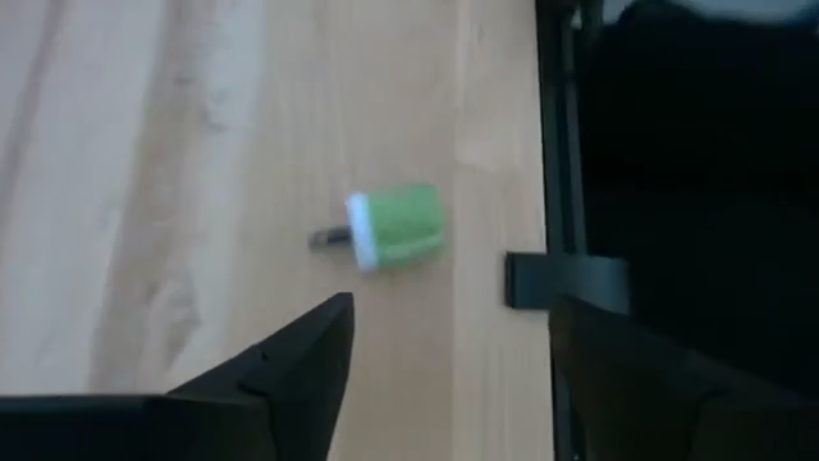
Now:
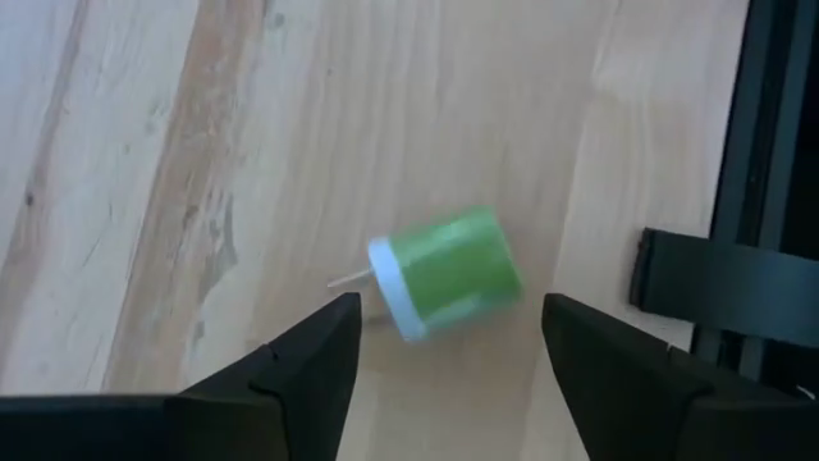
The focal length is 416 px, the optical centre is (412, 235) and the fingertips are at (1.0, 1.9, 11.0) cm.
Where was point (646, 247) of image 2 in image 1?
[510, 265]
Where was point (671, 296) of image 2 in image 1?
[531, 295]
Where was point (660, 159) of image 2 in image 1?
[508, 206]
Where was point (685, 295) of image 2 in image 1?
[539, 291]
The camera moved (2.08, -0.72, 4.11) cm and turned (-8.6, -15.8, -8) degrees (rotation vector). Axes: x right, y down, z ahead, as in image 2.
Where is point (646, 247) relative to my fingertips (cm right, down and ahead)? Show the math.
Same point in image 1: (510, 265)
Lens distortion: small
Corrected for the turn = (510, 265) rotated by (8.6, 15.8, 8) degrees = (641, 226)
Parallax in y = 226 - 247 = -21 px
Pixels from centre = 226 - 235 = -9 px
Depth = (focal length * move down - pixels from centre * move ahead) / parallax = (416 * (-0.72) - (-9) * 4.11) / (-21) = (-299.52 - (-36.99)) / (-21) = -262.53 / (-21) = 12.5 cm
Right of the camera = (x - centre x) * depth / focal length = (646 - 412) * 12.5 / 416 = 7.0 cm
Down from the camera = (y - centre y) * depth / focal length = (247 - 235) * 12.5 / 416 = 0.4 cm
Offset = (right, down, depth) - fingertips = (7.0, 0.4, 12.5) - (1.0, 1.9, 11.0) = (6.0, -1.5, 1.5) cm
Would closing now pinch that exact spot? no
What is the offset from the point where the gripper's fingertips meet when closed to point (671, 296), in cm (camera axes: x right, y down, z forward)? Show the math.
Same point in image 1: (531, 295)
Lens distortion: small
Corrected for the turn = (531, 295) rotated by (8.6, 15.8, 8) degrees = (660, 262)
Parallax in y = 262 - 296 = -34 px
Pixels from centre = 262 - 235 = 27 px
Depth = (focal length * move down - pixels from centre * move ahead) / parallax = (416 * (-0.72) - 27 * 4.11) / (-34) = (-299.52 - 110.97) / (-34) = -410.49 / (-34) = 12.1 cm
Right of the camera = (x - centre x) * depth / focal length = (671 - 412) * 12.1 / 416 = 7.5 cm
Down from the camera = (y - centre y) * depth / focal length = (296 - 235) * 12.1 / 416 = 1.8 cm
Offset = (right, down, depth) - fingertips = (7.5, 1.8, 12.1) - (1.0, 1.9, 11.0) = (6.5, -0.1, 1.1) cm
Would closing now pinch that exact spot? no
